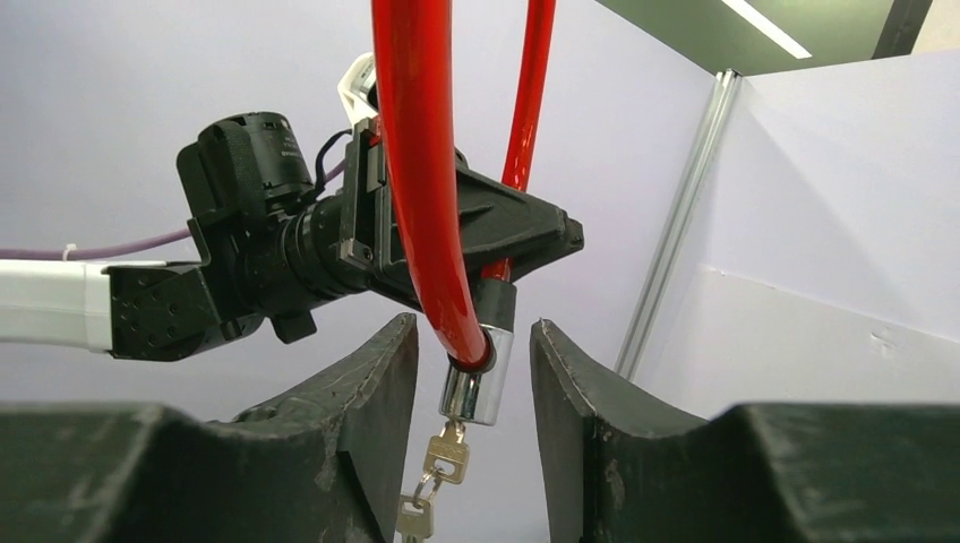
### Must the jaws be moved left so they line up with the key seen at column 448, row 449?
yep

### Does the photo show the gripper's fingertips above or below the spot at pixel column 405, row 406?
above

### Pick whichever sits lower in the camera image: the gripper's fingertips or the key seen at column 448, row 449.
the key seen at column 448, row 449

